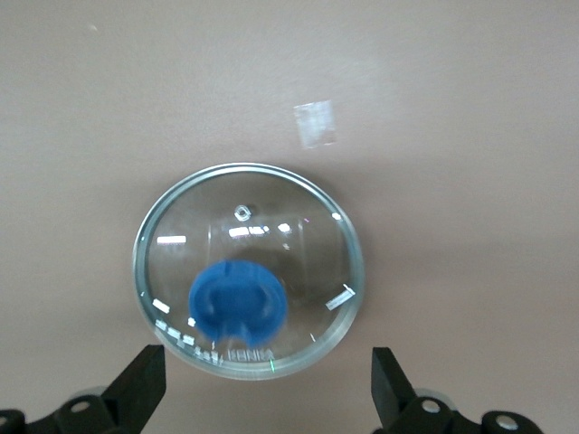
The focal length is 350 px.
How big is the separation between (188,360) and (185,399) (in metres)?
0.05

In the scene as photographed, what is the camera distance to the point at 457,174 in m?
0.26

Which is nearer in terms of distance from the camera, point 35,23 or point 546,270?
point 35,23

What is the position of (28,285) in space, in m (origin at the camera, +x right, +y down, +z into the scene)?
(-0.209, 0.051, 0.275)

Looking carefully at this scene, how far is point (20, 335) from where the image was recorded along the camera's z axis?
0.29 meters

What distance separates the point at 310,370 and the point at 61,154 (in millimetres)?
256

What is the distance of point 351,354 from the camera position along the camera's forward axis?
11.50 inches

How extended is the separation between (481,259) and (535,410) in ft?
0.51

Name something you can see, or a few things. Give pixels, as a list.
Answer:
- clear glass lid [249,280]

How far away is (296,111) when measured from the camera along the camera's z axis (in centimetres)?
24.4

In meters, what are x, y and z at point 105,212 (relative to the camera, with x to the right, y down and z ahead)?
(-0.140, -0.006, 0.261)

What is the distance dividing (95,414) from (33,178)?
0.22 meters

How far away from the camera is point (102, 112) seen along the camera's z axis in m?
0.24

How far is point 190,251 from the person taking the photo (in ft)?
0.88

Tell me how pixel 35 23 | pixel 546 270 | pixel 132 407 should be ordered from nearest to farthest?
pixel 132 407
pixel 35 23
pixel 546 270

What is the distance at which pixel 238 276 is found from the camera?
9.31 inches

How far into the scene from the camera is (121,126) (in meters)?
0.25

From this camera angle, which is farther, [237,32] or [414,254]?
[414,254]
